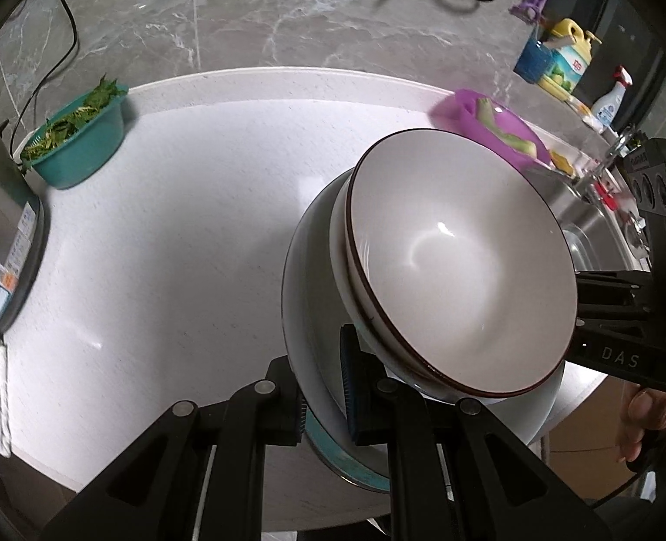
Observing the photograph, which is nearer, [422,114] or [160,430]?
[160,430]

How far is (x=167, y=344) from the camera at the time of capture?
237mm

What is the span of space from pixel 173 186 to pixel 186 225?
8.1cm

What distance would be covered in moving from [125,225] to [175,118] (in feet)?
0.856

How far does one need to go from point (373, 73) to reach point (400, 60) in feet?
0.221

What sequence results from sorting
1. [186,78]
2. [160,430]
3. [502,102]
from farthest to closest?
[502,102], [186,78], [160,430]

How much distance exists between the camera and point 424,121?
0.521m

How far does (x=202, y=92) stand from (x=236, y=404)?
555mm

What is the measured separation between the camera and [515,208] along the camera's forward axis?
12.6cm

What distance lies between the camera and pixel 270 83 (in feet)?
1.386

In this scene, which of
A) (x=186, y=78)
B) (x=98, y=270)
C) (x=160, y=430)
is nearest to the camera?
(x=160, y=430)

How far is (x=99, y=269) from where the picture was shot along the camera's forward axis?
253 millimetres

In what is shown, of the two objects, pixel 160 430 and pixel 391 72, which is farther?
pixel 391 72

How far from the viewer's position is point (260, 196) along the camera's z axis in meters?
0.343

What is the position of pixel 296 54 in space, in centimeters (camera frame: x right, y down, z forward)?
(-6.7, -40.8, 38.6)

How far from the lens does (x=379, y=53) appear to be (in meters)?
0.403

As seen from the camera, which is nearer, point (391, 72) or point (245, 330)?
point (245, 330)

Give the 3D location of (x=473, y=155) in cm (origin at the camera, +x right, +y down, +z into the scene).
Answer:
(8.3, -6.7, 13.3)

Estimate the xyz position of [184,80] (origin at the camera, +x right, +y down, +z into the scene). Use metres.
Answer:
(-0.281, -0.362, 0.361)

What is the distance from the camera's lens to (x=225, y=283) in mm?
280

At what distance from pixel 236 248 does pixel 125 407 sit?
0.747 ft

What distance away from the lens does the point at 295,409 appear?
0.070 metres

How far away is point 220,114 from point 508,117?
26.48 inches
